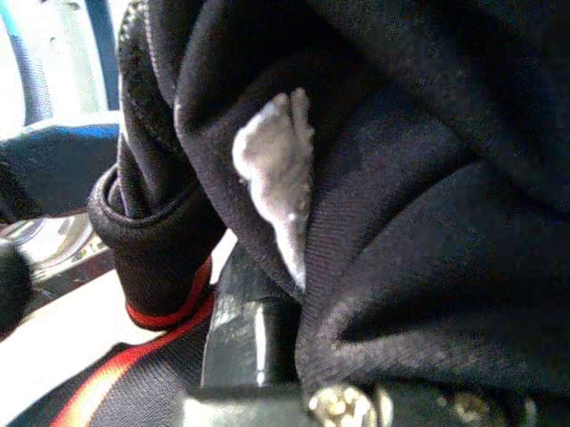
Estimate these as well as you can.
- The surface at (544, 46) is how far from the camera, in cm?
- Approx. 5.8 centimeters
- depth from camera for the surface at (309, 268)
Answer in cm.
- Approx. 5.7 centimeters
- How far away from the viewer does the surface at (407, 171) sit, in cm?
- Approx. 5.3 centimeters
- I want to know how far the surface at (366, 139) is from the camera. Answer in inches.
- Approx. 2.3 inches
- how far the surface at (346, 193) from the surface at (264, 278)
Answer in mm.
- Approx. 21 millimeters
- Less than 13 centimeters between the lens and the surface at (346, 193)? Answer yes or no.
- Yes
